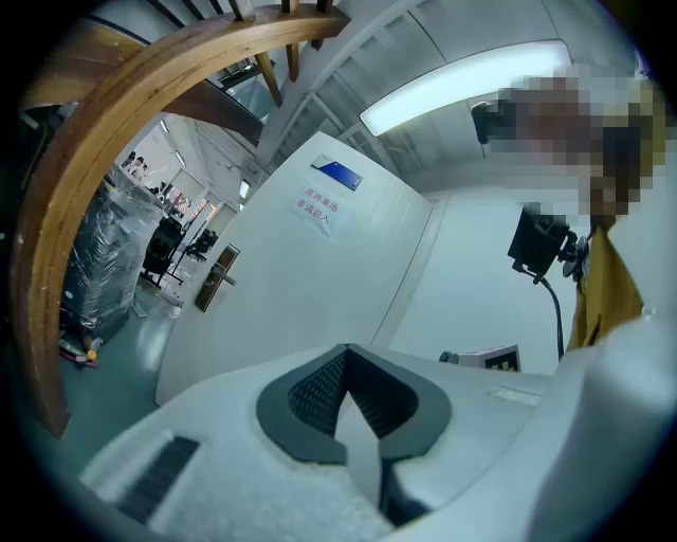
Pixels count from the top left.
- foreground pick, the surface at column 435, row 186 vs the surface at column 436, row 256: surface at column 436, row 256
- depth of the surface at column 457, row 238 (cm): 70.1
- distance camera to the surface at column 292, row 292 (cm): 69.7
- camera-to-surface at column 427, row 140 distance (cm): 96.5
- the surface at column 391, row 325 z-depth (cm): 72.7
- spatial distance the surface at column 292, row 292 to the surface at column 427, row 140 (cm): 147.1
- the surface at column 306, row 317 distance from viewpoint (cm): 69.5
